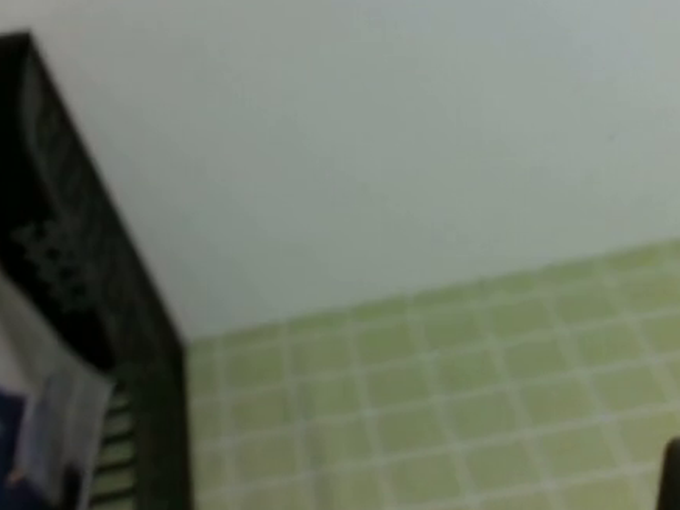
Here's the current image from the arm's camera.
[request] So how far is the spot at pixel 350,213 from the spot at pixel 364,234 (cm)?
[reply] About 2.2 cm
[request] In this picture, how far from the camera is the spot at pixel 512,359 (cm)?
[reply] About 64.2 cm
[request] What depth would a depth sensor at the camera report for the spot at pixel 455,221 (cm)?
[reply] About 65.3 cm
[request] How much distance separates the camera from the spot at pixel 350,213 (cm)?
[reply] About 63.1 cm
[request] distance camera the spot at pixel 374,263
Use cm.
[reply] About 66.8 cm
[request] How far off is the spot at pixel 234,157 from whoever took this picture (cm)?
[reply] About 58.0 cm
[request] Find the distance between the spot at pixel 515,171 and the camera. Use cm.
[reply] About 63.0 cm
